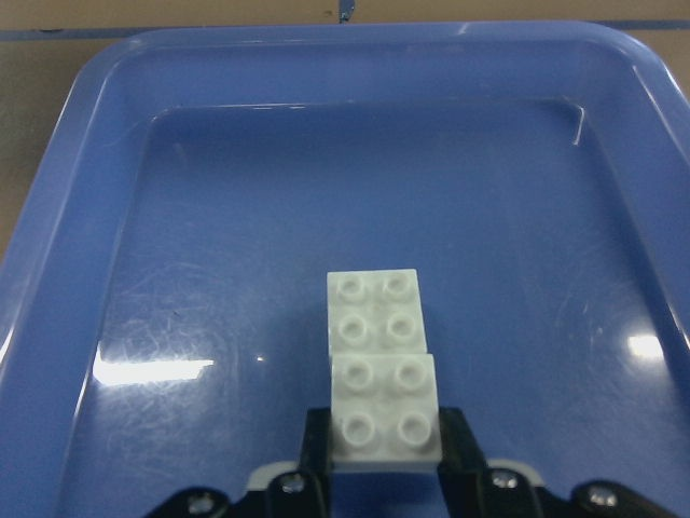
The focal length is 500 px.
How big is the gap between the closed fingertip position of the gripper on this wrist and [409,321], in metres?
0.039

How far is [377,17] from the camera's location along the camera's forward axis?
303 mm

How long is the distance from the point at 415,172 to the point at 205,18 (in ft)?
0.568

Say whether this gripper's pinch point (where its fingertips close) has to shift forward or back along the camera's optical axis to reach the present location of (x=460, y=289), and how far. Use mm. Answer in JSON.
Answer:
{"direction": "forward", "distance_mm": 37}

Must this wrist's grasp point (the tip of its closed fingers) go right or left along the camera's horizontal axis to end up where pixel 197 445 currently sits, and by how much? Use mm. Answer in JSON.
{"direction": "left", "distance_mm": 61}

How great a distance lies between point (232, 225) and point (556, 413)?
145 millimetres

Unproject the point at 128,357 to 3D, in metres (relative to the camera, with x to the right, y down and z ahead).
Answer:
(-0.080, 0.036, 0.183)

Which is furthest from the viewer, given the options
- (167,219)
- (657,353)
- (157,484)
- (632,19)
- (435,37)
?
(632,19)

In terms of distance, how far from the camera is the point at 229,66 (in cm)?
24.2

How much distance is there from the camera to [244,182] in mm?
229

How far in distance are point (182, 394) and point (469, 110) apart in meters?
0.189

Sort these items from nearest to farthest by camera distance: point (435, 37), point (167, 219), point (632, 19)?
point (167, 219), point (435, 37), point (632, 19)

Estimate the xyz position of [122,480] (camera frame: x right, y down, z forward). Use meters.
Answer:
(-0.072, 0.071, 0.160)

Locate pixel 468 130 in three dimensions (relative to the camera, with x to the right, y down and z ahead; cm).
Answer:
(6.0, -6.3, 24.7)

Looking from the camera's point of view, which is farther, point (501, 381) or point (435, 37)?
point (435, 37)

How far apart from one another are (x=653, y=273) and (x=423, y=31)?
0.149 metres

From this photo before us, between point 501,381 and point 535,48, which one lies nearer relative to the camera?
point 501,381

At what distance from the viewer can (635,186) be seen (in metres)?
0.217

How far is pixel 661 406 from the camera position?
6.76 inches

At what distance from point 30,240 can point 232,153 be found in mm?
95

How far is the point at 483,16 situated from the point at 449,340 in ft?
0.712

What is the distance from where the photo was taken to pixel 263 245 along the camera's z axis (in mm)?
209

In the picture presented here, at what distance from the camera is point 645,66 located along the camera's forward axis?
0.225m

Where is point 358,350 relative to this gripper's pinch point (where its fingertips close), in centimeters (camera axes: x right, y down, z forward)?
(-0.8, -2.8, 0.3)

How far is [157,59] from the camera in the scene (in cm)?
23.8

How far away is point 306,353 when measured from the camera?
183 millimetres
